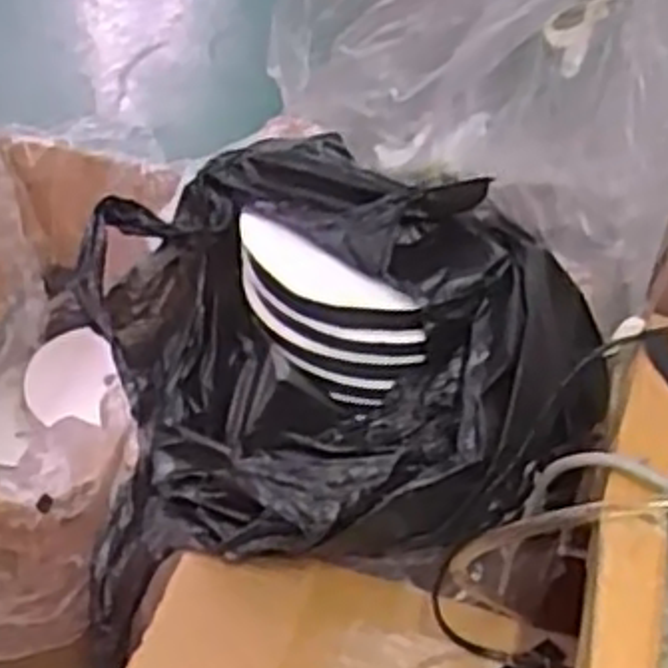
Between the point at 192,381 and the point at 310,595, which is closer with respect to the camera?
the point at 310,595

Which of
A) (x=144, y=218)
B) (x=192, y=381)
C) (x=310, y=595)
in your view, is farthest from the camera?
(x=144, y=218)

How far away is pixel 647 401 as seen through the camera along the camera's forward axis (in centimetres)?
57.7

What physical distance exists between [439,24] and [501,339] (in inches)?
8.37

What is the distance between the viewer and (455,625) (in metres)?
0.724

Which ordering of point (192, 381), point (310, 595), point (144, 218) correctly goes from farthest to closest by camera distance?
1. point (144, 218)
2. point (192, 381)
3. point (310, 595)

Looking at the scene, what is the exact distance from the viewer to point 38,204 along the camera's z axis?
1330 millimetres

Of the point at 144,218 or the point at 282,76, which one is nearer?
the point at 282,76

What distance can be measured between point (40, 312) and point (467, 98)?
2.441ft

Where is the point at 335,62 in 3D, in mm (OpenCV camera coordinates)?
(1, -160, 696)

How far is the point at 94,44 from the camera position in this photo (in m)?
2.191

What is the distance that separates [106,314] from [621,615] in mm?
522

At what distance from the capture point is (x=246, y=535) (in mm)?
730

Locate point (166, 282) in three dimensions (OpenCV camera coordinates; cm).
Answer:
(-13.4, -4.1, 92.7)

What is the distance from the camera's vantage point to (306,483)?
715 mm

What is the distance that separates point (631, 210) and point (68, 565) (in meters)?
0.557

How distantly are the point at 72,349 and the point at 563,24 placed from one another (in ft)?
2.659

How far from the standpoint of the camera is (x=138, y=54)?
2174 millimetres

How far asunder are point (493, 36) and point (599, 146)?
0.130m

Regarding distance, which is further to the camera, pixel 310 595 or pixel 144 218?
pixel 144 218

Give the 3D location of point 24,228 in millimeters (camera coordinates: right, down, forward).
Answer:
(-352, -120, 1319)

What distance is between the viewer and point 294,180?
878 millimetres

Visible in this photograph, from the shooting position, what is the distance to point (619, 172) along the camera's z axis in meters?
0.715
